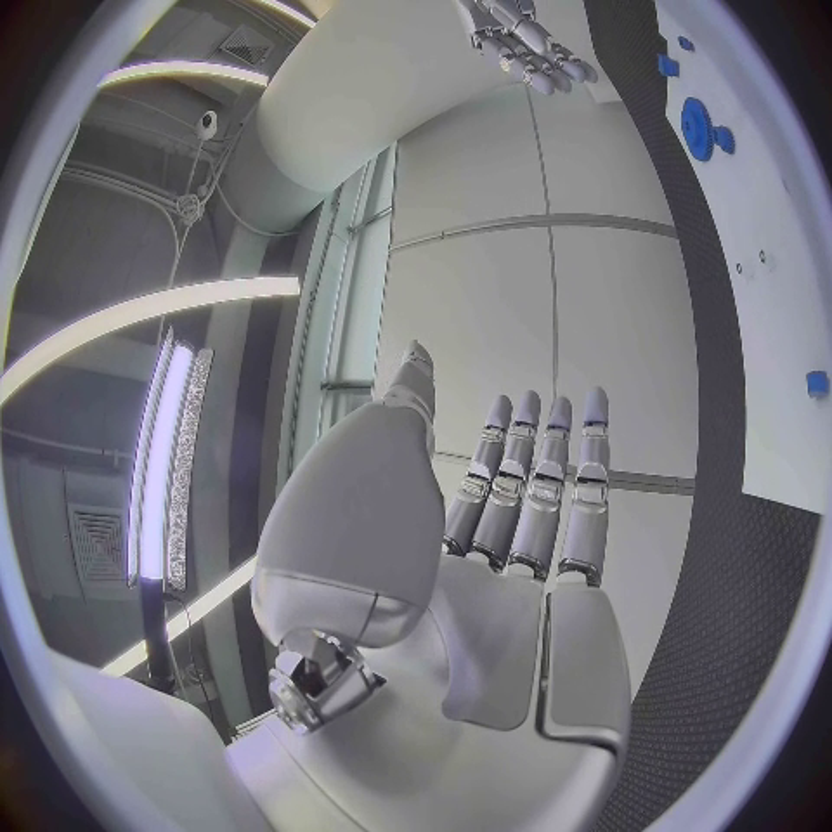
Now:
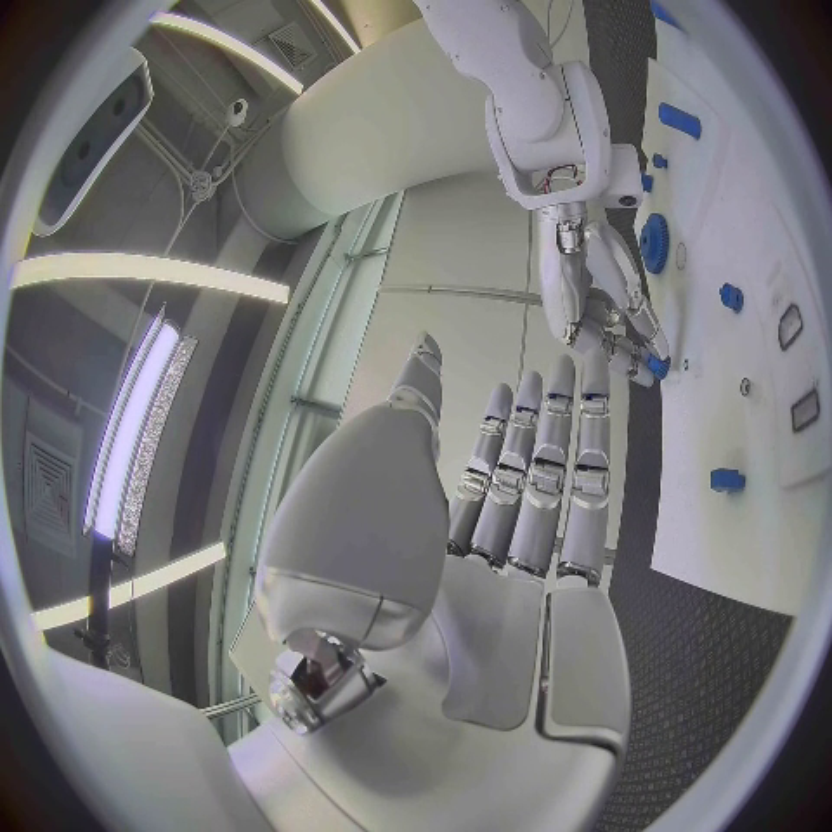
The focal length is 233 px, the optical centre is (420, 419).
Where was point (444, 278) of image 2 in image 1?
[457, 220]
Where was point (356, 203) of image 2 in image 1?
[349, 171]
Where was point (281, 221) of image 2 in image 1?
[277, 214]
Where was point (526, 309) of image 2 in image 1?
[550, 234]
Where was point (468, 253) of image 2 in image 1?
[478, 188]
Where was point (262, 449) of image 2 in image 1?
[301, 442]
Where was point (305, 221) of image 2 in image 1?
[301, 206]
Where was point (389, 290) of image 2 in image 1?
[401, 248]
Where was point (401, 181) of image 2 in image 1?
[391, 134]
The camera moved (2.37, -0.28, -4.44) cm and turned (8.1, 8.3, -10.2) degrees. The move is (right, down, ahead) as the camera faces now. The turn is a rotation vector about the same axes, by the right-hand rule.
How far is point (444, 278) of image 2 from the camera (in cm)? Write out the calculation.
Match in image 1: (457, 220)
Lens distortion: too large to triangulate
Depth by eye ≈ 111.3 cm
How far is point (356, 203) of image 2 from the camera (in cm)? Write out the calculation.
Match in image 1: (349, 171)
Lens distortion: too large to triangulate
Depth by eye ≈ 125.9 cm
